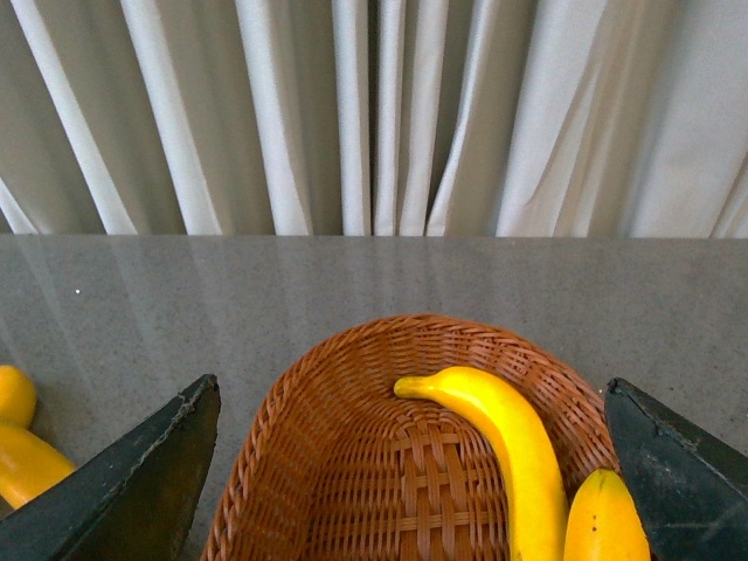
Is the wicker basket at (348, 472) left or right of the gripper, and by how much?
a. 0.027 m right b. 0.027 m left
b
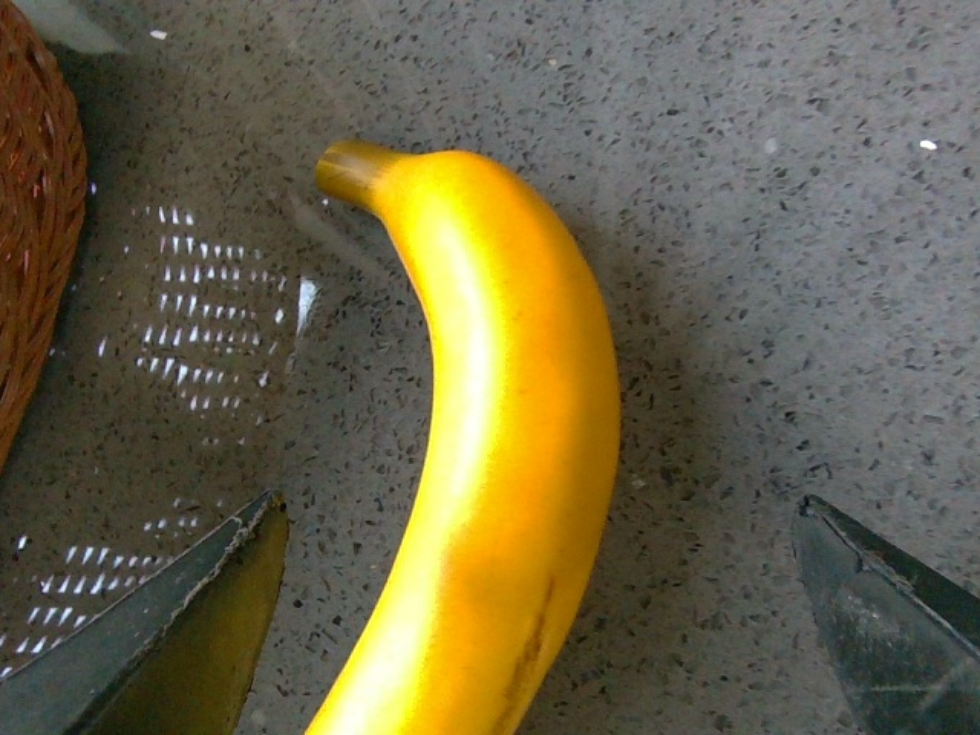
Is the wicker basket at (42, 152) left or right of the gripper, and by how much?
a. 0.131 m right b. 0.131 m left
b
